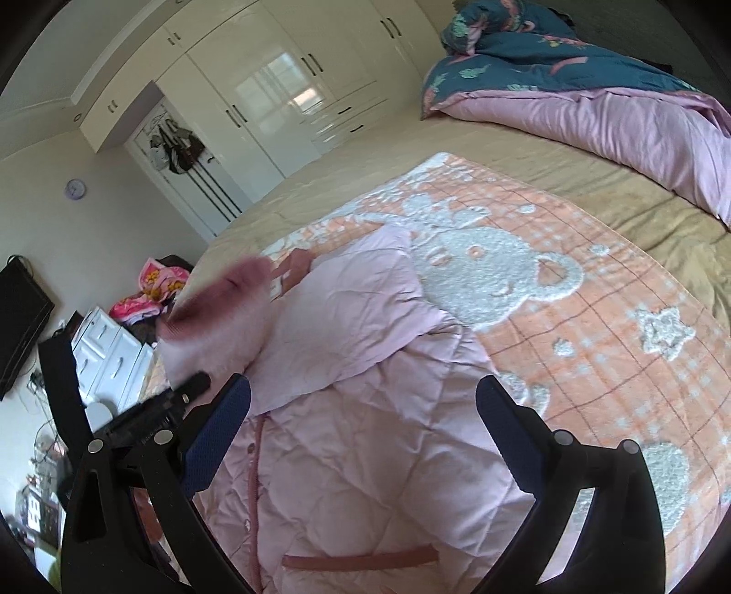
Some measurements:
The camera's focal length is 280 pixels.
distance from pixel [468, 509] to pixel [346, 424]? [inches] 5.5 in
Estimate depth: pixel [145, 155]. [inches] 87.1 in
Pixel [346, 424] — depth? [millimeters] 245 mm
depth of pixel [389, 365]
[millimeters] 261 mm
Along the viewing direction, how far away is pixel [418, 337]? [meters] 0.265 m
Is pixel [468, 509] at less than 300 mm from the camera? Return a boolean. True
